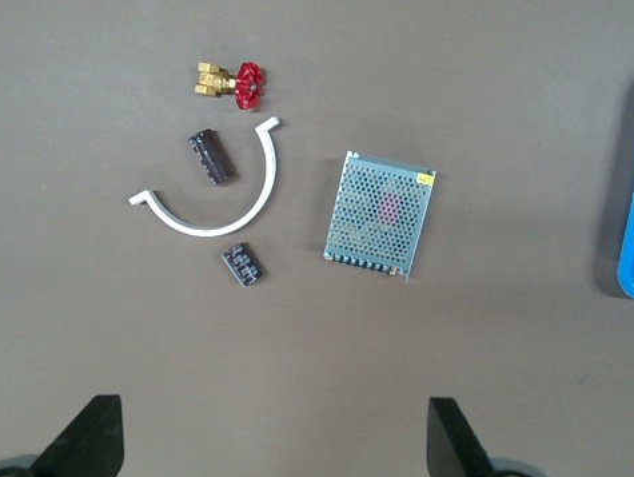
Operator: Is the spot at [358, 100] in excess of 20 cm from the lens? Reply YES or NO.
Robot: YES.
Operator: Which object, the spot at [19, 378] or the spot at [549, 75], has more distance to the camera?
Robot: The spot at [19, 378].
Operator: The spot at [427, 409] — depth?
Robot: Around 65.9 cm.
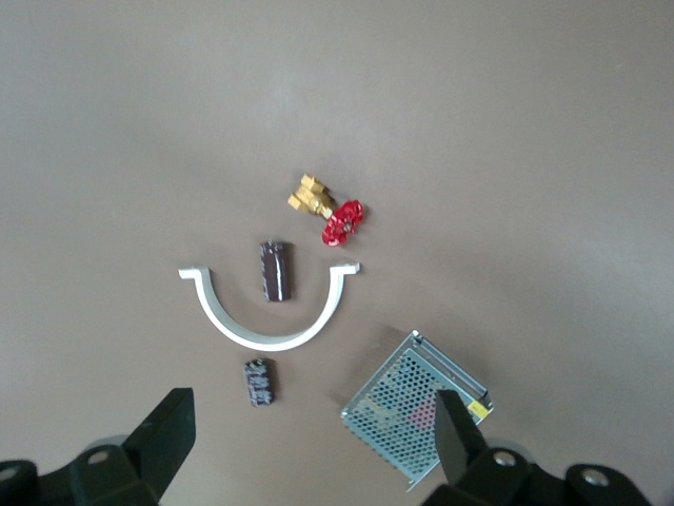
Operator: Is the spot at [599, 210] in excess of 90 cm from the lens? Reply YES or NO.
Robot: NO.
Operator: Which object, the spot at [627, 371] or the spot at [3, 318], has more distance to the camera?
Robot: The spot at [3, 318].
Operator: The spot at [598, 79] — depth?
Robot: Around 35.8 cm.
